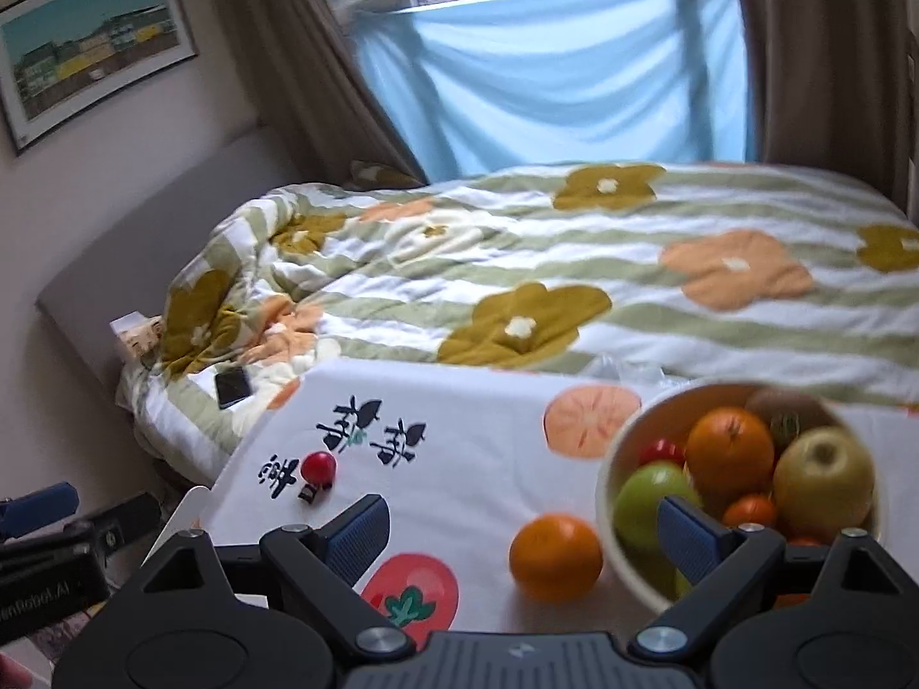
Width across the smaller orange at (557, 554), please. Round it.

6 cm

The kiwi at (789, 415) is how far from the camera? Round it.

29 cm

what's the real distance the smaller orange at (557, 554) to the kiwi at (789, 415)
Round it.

18 cm

